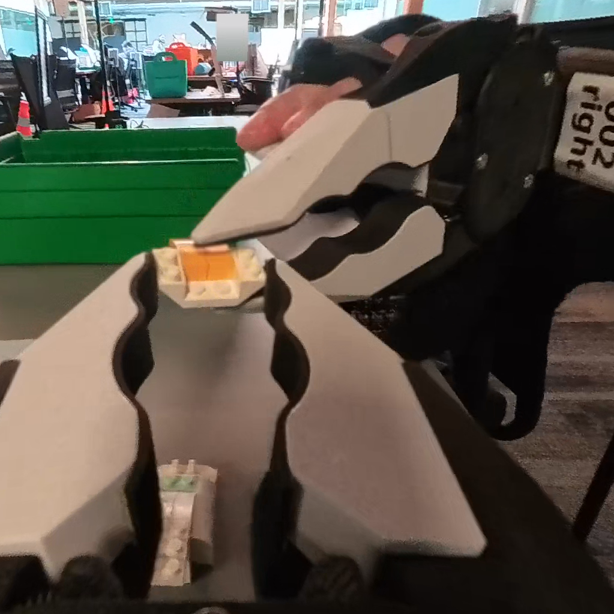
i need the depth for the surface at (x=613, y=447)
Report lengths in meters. Looks like 0.965 m.
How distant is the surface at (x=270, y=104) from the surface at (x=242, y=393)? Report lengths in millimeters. Around 172 mm, point to point.
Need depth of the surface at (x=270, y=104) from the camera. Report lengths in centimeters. It's roughly 18.7 cm from the lens.
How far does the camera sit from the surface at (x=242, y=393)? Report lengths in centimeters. I'd say 29.5 cm.
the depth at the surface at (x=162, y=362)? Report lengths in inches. It's roughly 12.4 in from the lens.
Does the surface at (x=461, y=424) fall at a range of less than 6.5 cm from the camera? No
